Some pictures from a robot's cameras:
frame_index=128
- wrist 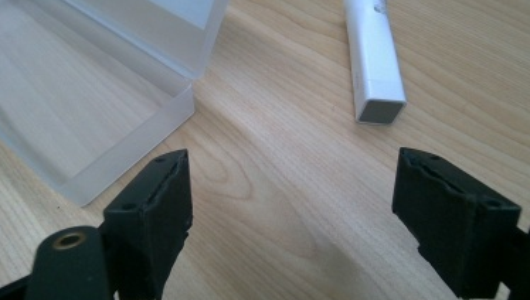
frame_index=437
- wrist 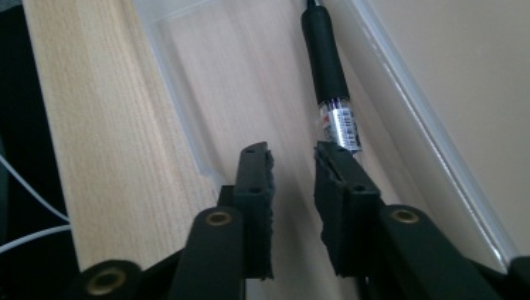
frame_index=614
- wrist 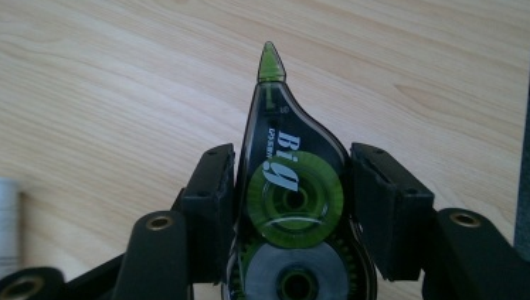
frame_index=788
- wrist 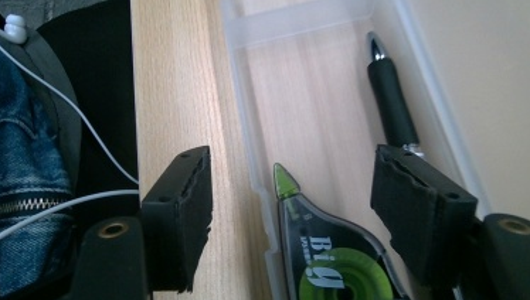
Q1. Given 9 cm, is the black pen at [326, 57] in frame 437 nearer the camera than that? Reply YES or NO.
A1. NO.

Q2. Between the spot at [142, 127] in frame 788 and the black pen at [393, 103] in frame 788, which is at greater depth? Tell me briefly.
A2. The spot at [142, 127] in frame 788 sits farther back.

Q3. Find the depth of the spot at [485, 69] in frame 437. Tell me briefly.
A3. 12.1 cm from the camera.

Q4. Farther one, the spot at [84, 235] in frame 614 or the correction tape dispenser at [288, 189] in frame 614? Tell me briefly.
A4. The spot at [84, 235] in frame 614 lies farther out.

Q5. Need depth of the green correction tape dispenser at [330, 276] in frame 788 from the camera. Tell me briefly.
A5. I'd estimate 10.5 cm.

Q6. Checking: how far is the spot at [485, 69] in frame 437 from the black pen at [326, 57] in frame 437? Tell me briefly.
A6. The distance is about 6.5 cm.

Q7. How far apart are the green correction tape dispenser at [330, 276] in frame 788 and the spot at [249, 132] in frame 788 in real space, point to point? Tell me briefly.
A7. About 6.8 cm.

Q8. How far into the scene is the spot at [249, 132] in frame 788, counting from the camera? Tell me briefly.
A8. Roughly 13.8 cm.

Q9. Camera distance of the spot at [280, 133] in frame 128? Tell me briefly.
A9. Approximately 15.2 cm.

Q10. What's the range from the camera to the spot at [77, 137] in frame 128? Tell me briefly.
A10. Roughly 14.6 cm.

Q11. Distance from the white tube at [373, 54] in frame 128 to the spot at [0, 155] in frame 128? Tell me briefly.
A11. About 18.4 cm apart.

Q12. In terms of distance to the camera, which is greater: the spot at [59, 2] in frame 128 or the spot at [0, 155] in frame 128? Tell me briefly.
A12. I think the spot at [59, 2] in frame 128.

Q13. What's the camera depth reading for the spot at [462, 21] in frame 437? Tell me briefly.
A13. Maybe 12.5 cm.

